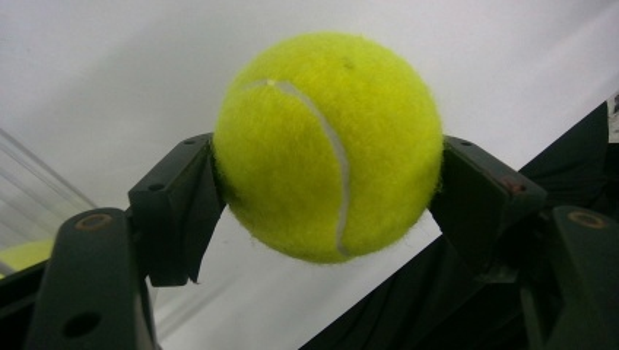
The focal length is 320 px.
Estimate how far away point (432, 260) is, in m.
0.305
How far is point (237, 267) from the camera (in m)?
0.215
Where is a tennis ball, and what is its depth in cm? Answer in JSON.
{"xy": [327, 137], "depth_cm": 8.1}
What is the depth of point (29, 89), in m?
0.154
